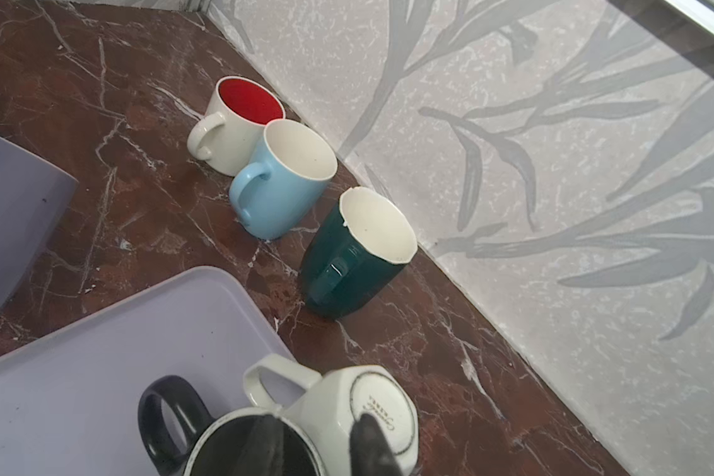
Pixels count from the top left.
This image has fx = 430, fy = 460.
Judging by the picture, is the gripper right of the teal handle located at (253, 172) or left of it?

Right

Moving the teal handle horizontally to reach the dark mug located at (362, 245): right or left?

Right

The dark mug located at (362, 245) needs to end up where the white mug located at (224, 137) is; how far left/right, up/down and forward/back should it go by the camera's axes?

13.9 cm to the left, 9.7 cm up, 10.9 cm forward

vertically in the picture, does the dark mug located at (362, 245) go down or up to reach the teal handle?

Up

